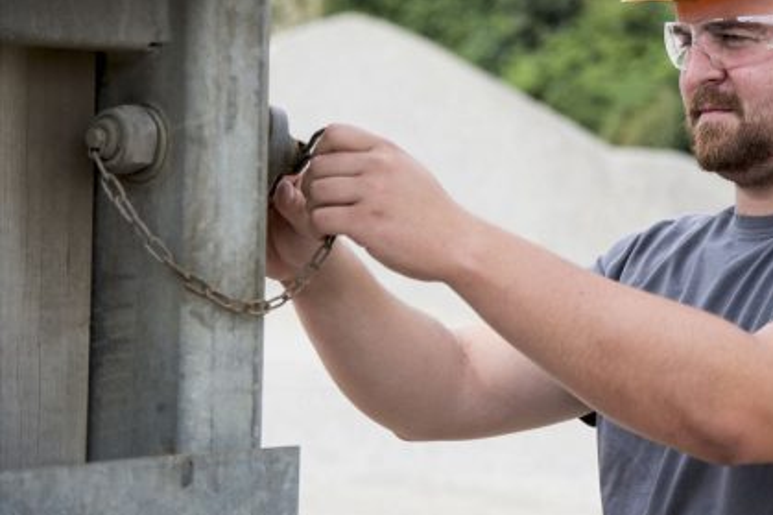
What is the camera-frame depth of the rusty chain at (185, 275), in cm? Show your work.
Edge pixels: (89, 152), (335, 242)
Actual size parallel to the image plane ≈ 17.9 cm
Size in pixels = √((335 − 89)² + (242 − 152)²) = 262 px
Focal length ≈ 2810 px
Depth = focal length × actual size ÷ size in pixels = 2810 × 17.9 ÷ 262 = 192.0 cm
